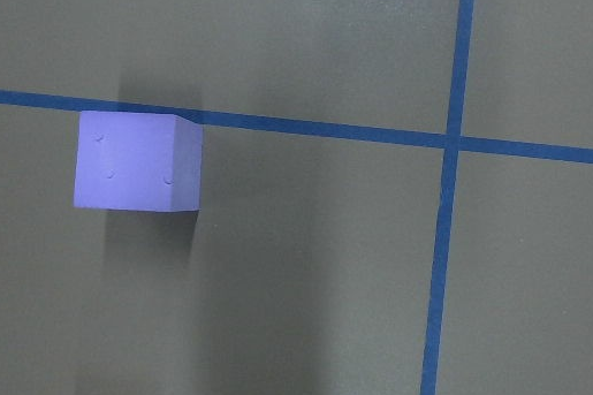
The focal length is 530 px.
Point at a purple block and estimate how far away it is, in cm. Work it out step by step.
Pixel: (138, 162)
Opposite edges: (77, 158), (200, 165)
Apparent span = √((200 - 77)² + (165 - 158)²) = 123 px
Actual span ≈ 7.9 cm
Depth = focal length × actual span / apparent span = 530 × 7.9 / 123 = 34.0 cm
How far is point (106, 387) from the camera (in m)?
0.380
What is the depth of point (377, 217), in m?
0.377
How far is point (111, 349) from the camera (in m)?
0.382
